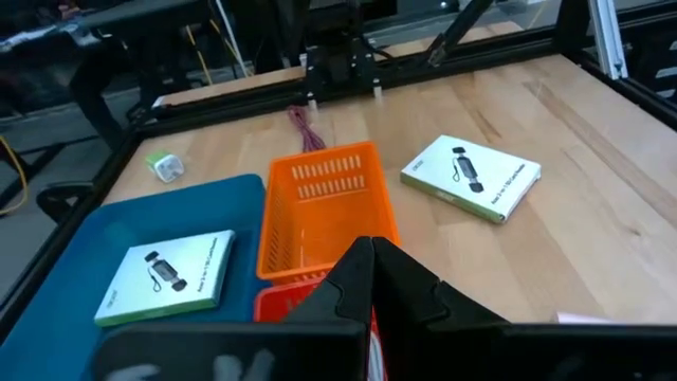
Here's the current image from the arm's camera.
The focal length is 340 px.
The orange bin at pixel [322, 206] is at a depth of 38 cm.
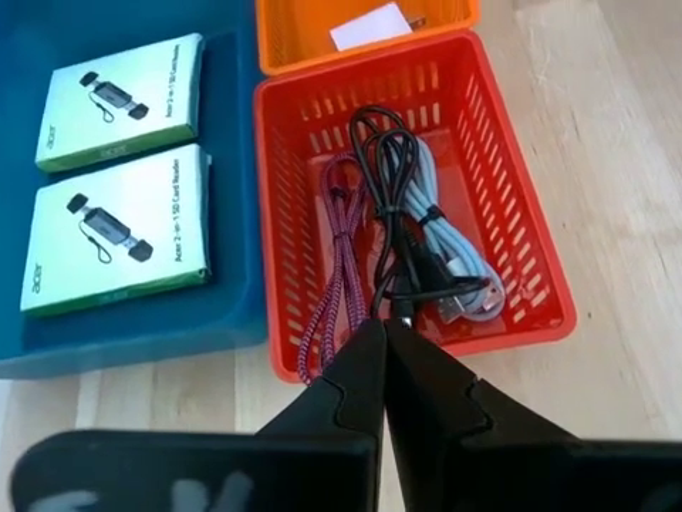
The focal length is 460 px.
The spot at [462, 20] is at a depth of 24 cm.
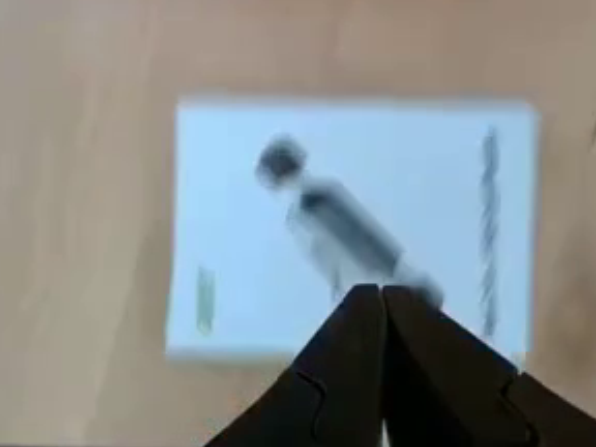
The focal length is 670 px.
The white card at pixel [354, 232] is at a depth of 21 cm.
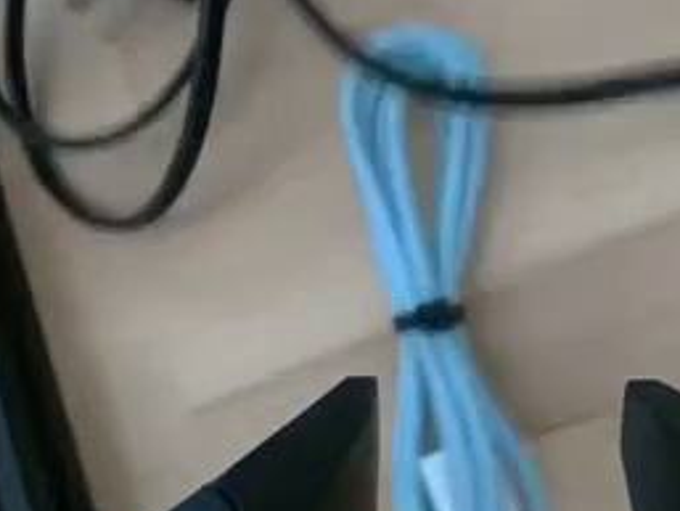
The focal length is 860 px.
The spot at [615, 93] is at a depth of 16 cm.
